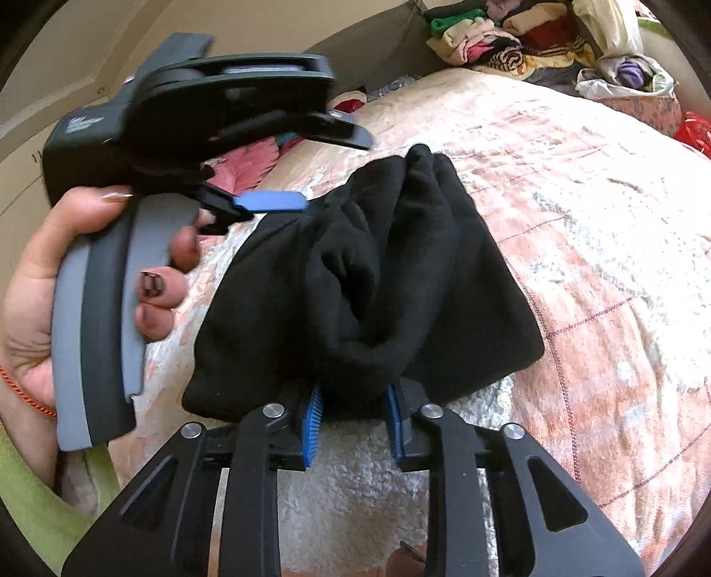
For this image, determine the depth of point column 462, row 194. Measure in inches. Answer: The camera is 6.1 inches from point column 462, row 194.
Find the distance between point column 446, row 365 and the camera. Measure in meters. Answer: 0.102 meters.
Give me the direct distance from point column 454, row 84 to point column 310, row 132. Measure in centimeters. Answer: Somewhere around 89.0 centimeters.
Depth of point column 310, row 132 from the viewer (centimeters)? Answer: Roughly 11.6 centimeters.
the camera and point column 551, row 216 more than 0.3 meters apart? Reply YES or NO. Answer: NO
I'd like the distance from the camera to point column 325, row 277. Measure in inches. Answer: Roughly 4.3 inches.
